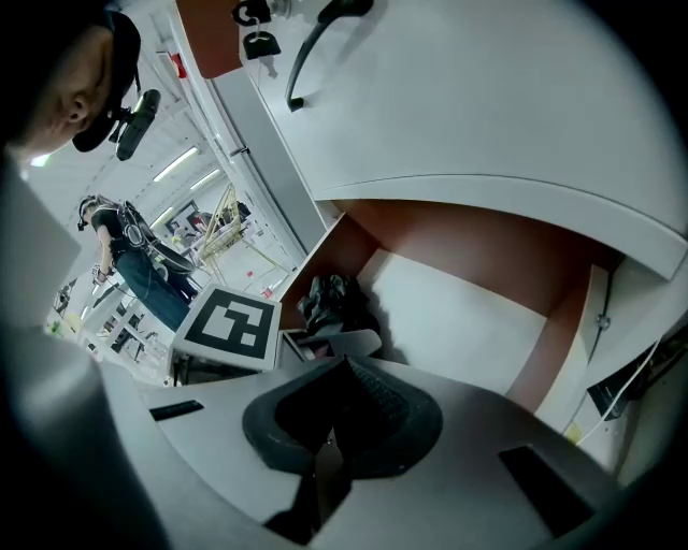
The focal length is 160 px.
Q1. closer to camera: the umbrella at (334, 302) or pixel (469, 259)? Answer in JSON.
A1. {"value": "pixel (469, 259)"}

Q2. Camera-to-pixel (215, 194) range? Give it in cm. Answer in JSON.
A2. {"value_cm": 381.0}

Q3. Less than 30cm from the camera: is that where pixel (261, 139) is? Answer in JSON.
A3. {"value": false}

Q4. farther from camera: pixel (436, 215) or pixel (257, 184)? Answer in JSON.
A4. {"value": "pixel (257, 184)"}

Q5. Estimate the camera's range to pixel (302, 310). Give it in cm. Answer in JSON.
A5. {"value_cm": 20.4}

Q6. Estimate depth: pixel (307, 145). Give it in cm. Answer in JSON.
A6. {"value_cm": 14.0}

